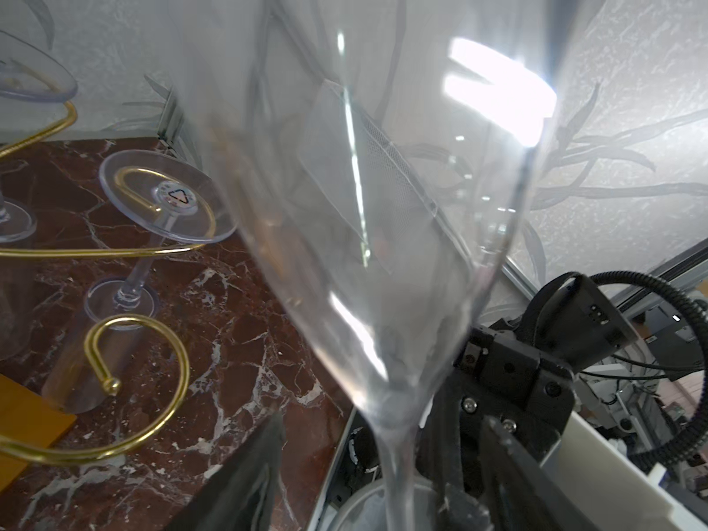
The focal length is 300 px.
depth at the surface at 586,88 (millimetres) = 498
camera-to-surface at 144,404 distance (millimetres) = 418
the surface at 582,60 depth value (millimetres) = 487
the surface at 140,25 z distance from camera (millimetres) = 591
